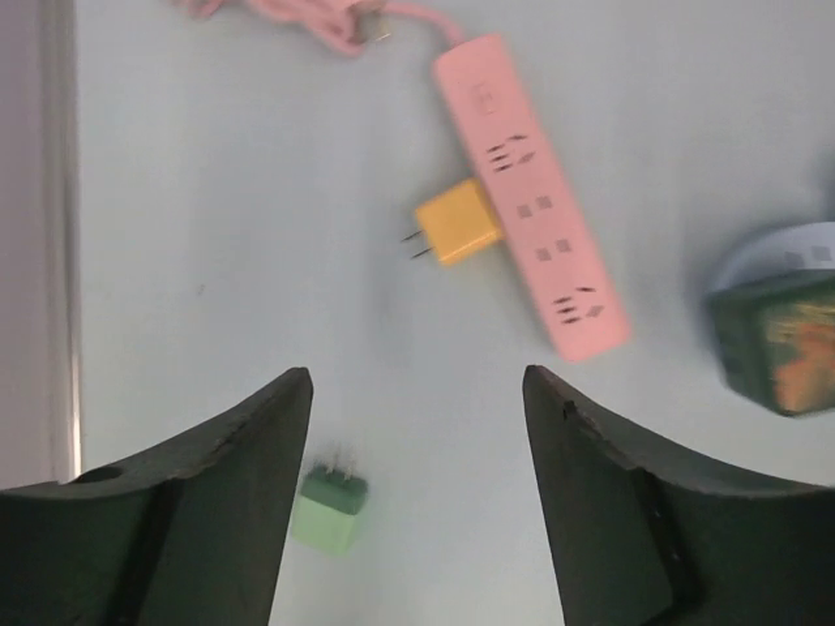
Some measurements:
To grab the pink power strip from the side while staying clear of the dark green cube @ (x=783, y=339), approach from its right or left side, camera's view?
left

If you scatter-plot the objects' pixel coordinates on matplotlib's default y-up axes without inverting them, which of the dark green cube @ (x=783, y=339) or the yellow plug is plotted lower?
the yellow plug

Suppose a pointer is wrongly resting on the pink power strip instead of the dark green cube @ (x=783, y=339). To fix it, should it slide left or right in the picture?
right

